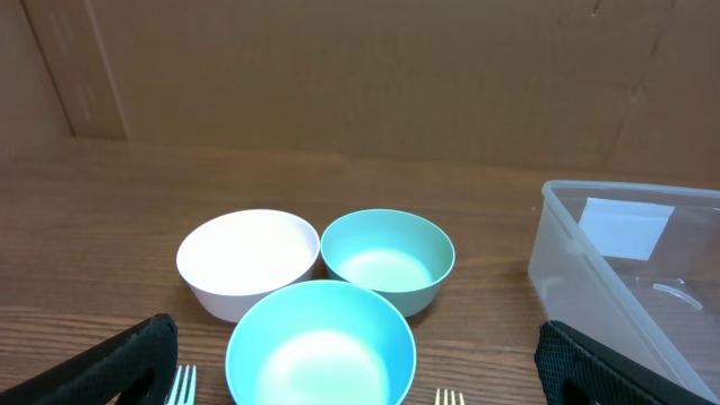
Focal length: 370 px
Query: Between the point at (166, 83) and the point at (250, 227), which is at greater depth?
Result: The point at (166, 83)
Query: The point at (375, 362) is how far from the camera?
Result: About 268 mm
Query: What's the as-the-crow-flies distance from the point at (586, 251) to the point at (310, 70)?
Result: About 447 mm
